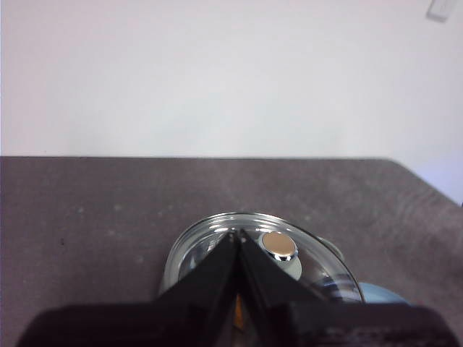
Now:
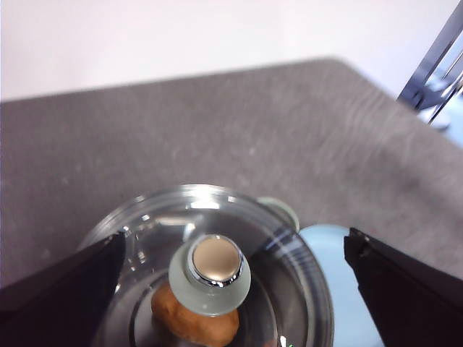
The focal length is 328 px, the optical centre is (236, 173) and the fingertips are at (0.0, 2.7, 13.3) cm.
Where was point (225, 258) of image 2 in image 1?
[285, 245]
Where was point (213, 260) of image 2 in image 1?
[276, 245]
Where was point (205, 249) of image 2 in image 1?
[272, 238]
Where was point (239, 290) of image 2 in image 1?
[294, 270]
